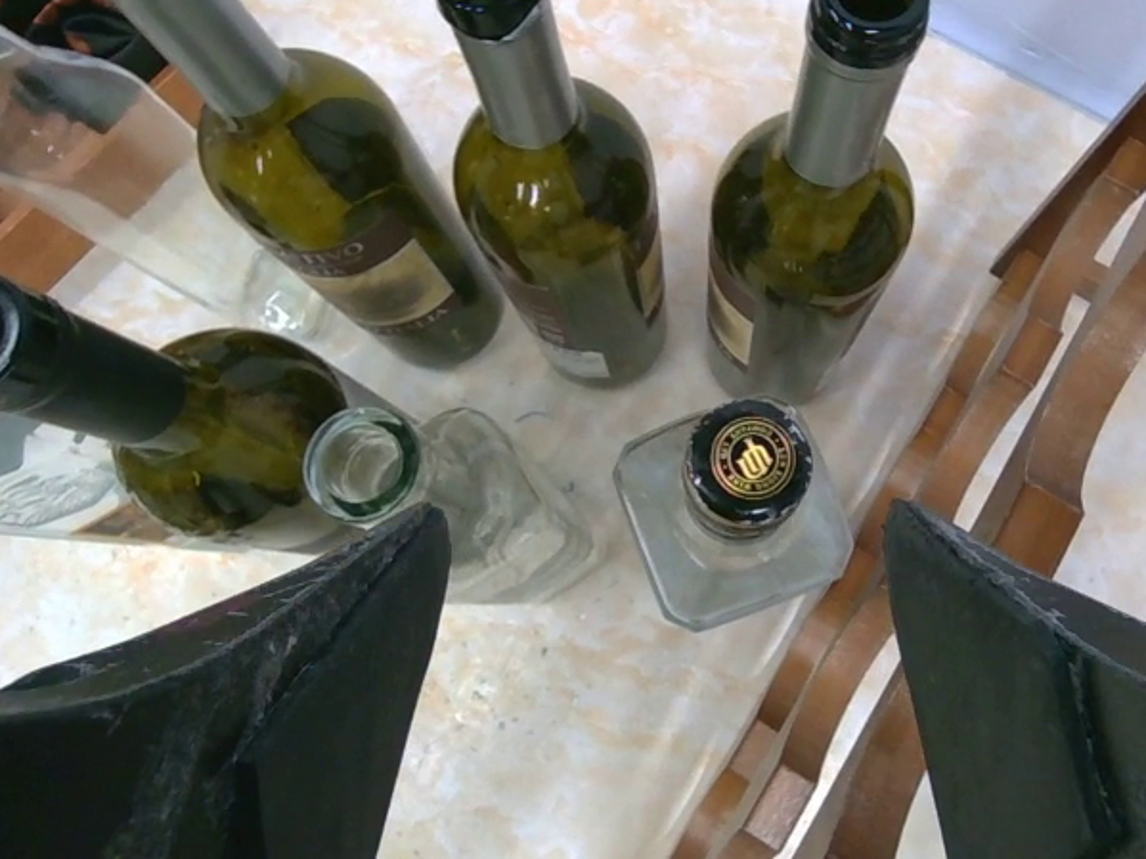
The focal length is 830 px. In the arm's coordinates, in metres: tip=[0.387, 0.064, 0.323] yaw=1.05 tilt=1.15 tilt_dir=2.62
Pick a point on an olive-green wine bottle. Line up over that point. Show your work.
Olive-green wine bottle: pixel (553, 161)
Where the gripper would land: (667, 572)
Gap right in the picture ~ -0.038 m
Gap up in the picture ~ 0.130 m
Picture right, in the arm's axes = (cos(yaw), sin(yaw)) = (cos(1.05), sin(1.05)) = (0.498, 0.867)
Picture up, in the arm's axes = (-sin(yaw), cos(yaw)) = (-0.867, 0.498)
Move = gap right * picture right + gap up * picture up = -0.038 * (0.498, 0.867) + 0.130 * (-0.867, 0.498) = (-0.132, 0.032) m
Target = tip + move = (0.387, 0.064) + (-0.132, 0.032) = (0.255, 0.096) m
Distance to move = sqrt((-0.132)**2 + 0.032**2) = 0.136 m
Already lined up (within 0.02 m)? 0.136 >= 0.02, so no
